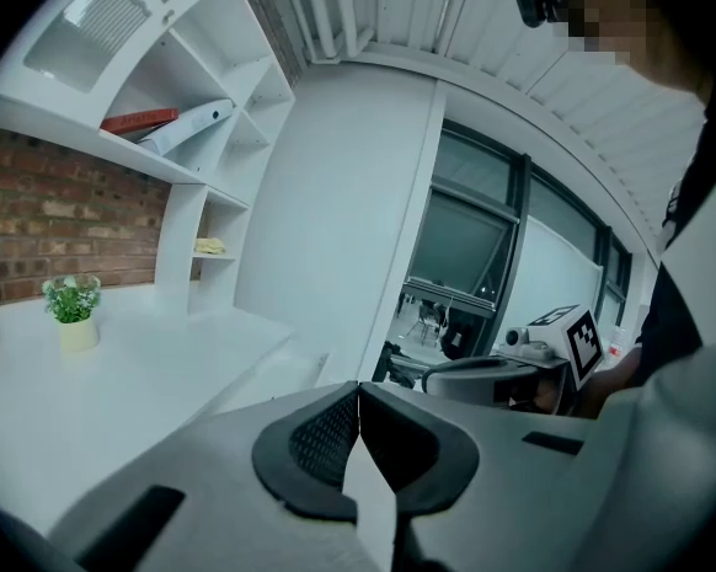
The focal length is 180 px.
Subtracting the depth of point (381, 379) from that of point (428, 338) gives thirty-eight centimetres.
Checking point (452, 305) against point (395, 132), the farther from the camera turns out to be point (452, 305).
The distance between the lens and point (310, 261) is one hundred nine centimetres.
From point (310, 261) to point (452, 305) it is one hundred eight centimetres.
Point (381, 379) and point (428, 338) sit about sixty-two centimetres from each other.
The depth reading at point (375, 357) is one hundred twelve centimetres.
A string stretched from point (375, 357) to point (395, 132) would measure one hundred forty-seven centimetres.
